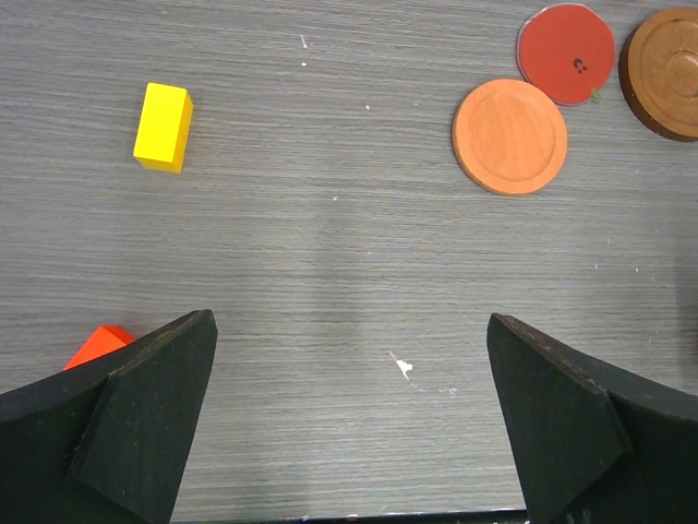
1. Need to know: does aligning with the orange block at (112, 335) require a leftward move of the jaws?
Yes
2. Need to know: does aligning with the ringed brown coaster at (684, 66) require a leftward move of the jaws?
No
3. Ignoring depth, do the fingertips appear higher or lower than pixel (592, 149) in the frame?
The fingertips are lower in the frame.
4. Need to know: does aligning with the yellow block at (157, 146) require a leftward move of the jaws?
Yes
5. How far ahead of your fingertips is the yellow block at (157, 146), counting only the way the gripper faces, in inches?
6.6 in or so.
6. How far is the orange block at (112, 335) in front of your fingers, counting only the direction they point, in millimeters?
That'd be 67 mm.
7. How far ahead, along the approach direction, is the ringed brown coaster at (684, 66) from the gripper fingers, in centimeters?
28.4 cm from the fingertips.
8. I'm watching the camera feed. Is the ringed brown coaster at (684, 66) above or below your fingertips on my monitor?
The ringed brown coaster at (684, 66) appears above the fingertips in the image.
